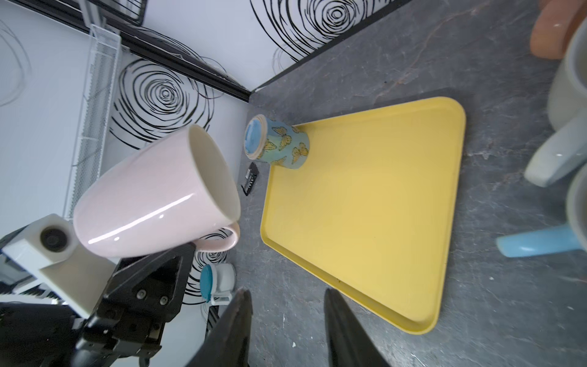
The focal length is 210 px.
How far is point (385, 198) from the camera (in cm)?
29.4
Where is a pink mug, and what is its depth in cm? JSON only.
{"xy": [166, 196], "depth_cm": 12.9}
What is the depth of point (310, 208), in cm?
41.1
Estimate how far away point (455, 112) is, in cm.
23.8
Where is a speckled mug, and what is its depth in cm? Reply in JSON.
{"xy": [276, 144], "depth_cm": 38.6}
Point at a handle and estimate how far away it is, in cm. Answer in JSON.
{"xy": [221, 245], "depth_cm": 19.8}
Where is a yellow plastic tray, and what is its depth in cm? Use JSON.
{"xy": [357, 213], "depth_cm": 32.7}
